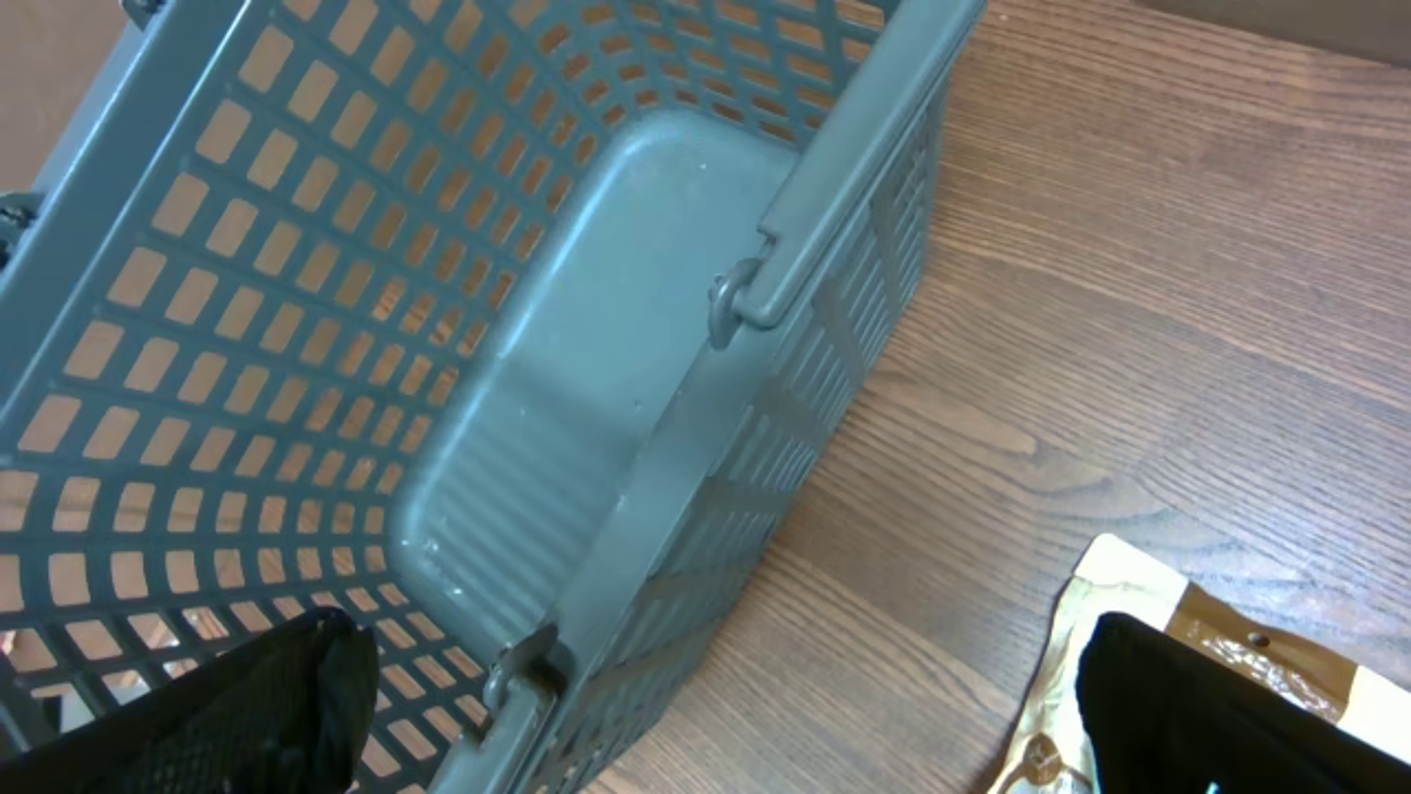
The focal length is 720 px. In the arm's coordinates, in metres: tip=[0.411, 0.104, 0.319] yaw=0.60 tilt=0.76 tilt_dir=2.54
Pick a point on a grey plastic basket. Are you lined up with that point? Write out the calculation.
Grey plastic basket: pixel (419, 389)
Going straight down, the gripper lands at: (889, 593)
Error right in the picture ≈ -0.276 m
Error up in the picture ≈ 0.120 m
Picture right, in the arm's axes = (cos(yaw), sin(yaw)) = (cos(0.60), sin(0.60)) = (0.825, 0.565)
Picture up, in the arm's axes = (-sin(yaw), cos(yaw)) = (-0.565, 0.825)
Move = error right × picture right + error up × picture up = -0.276 × (0.825, 0.565) + 0.120 × (-0.565, 0.825) = (-0.295, -0.057) m
Goal = tip + move = (0.411, 0.104) + (-0.295, -0.057) = (0.116, 0.047) m
Length of the move = √((-0.295)² + (-0.057)²) = 0.300 m
Lined up (within 0.02 m)? 0.300 ≥ 0.02, so no
